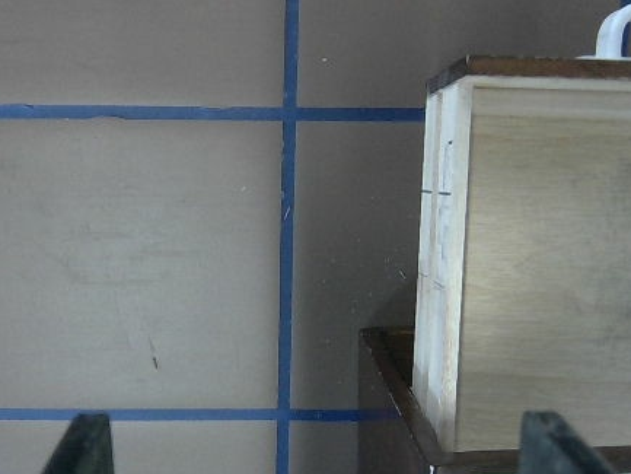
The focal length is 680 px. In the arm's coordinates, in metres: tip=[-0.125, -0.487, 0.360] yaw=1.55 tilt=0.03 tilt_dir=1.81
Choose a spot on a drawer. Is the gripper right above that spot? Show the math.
Drawer: pixel (577, 269)
Going straight down, the gripper lands at: (279, 211)
Error right in the image ≈ 0.171 m
Error up in the image ≈ -0.020 m
Image right, in the arm's axes = (cos(yaw), sin(yaw)) = (cos(1.55), sin(1.55)) = (0.021, 1.000)
Image up, in the arm's axes = (-sin(yaw), cos(yaw)) = (-1.000, 0.021)
Move = error right × image right + error up × image up = 0.171 × (0.021, 1.000) + (-0.020) × (-1.000, 0.021) = (0.024, 0.171) m
New position = tip + move = (-0.125, -0.487) + (0.024, 0.171) = (-0.101, -0.316) m
Distance to move = √(0.024² + 0.171²) = 0.173 m
Lined up (within 0.02 m)? 0.173 ≥ 0.02, so no
